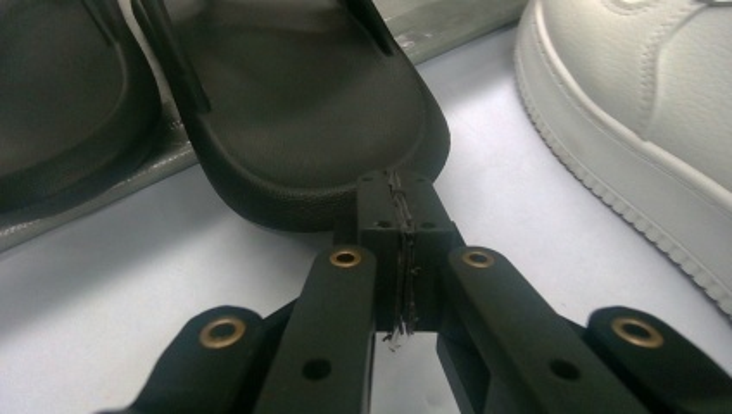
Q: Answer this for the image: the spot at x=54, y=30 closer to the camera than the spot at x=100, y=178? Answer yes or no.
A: No.
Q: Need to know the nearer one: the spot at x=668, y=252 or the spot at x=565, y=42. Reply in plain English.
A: Going with the spot at x=668, y=252.
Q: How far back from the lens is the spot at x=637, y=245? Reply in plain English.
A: It's about 14.4 centimetres away.
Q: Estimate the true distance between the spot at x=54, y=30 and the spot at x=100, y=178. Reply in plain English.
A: Looks like 10.6 centimetres.
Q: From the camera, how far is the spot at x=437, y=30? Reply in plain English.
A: Maybe 22.5 centimetres.
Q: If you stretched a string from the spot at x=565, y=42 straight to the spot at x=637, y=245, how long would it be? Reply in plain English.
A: It's about 9.1 centimetres.
